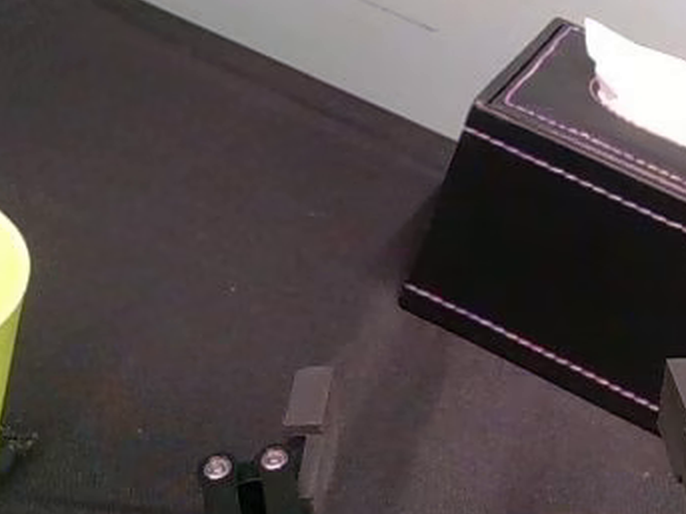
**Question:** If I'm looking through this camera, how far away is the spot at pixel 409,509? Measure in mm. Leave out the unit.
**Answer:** 246

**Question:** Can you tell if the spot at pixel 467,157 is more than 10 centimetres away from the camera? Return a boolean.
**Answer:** true

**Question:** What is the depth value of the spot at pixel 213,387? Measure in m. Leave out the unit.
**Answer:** 0.267

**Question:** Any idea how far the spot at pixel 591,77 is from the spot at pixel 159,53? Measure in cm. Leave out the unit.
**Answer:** 23.5

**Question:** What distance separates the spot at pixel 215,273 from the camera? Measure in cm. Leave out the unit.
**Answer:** 30.9

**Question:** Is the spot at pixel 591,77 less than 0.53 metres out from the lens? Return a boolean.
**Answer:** true

